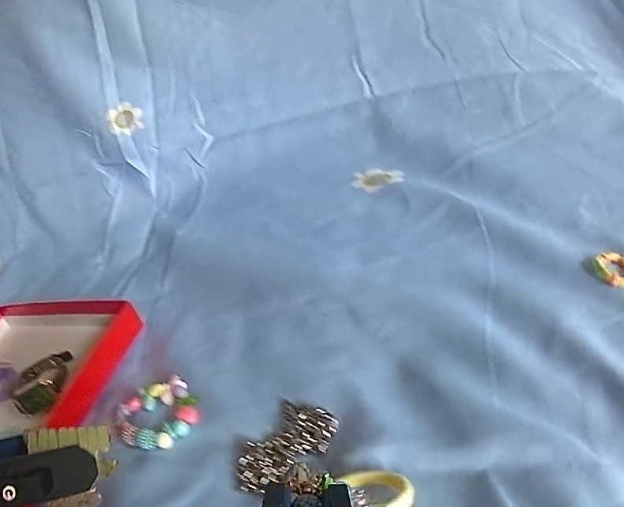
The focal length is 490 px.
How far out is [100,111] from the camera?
1.822 ft

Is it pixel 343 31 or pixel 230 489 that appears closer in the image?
pixel 230 489

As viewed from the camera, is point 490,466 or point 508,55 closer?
point 490,466

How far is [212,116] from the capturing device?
1.786 ft

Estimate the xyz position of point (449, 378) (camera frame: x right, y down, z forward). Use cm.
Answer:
(7.0, 6.1, 23.2)

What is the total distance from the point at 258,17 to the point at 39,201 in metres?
0.381

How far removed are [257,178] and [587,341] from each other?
14.30 inches

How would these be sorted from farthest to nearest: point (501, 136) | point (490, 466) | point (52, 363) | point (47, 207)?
point (47, 207) > point (501, 136) > point (52, 363) > point (490, 466)

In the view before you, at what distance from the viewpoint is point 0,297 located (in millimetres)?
555

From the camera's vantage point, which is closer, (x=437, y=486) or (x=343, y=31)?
(x=437, y=486)

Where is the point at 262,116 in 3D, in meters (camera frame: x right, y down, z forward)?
(-0.053, -0.155, 0.528)

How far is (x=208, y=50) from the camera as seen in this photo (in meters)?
0.540

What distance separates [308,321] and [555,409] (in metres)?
0.162

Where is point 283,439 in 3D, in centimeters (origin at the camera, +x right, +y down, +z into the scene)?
(-1.5, 9.7, 24.1)

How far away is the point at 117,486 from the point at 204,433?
61mm

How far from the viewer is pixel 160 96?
21.85 inches

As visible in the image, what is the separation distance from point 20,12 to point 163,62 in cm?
26.1

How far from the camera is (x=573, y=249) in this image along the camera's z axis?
0.282 metres

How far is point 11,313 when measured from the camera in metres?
0.430

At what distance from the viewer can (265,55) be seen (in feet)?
1.720

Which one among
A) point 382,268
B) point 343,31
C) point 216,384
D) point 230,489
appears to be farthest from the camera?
point 343,31

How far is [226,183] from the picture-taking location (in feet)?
1.700

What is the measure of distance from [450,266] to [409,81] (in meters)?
0.249
